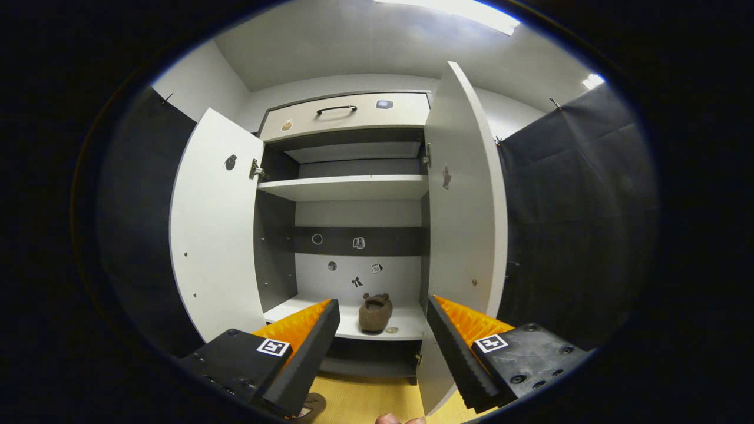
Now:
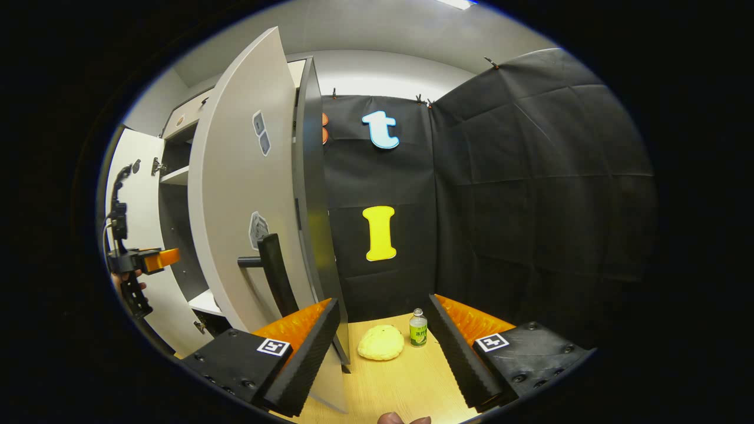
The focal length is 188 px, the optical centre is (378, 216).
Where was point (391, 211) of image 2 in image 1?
hidden
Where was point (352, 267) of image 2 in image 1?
hidden
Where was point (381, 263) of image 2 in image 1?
hidden
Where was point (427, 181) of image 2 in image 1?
hidden
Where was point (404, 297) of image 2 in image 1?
hidden
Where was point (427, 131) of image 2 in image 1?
hidden
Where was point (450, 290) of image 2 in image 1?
[503, 319]
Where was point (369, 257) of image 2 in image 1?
hidden
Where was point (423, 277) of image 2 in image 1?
hidden
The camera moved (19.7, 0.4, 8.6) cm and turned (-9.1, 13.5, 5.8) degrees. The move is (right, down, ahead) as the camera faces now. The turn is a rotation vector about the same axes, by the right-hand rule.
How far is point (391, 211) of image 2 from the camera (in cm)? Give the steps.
In image 1: hidden, so can't triangulate
Depth ≈ 104.3 cm
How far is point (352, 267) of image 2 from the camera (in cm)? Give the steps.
In image 1: hidden, so can't triangulate
Depth ≈ 97.1 cm
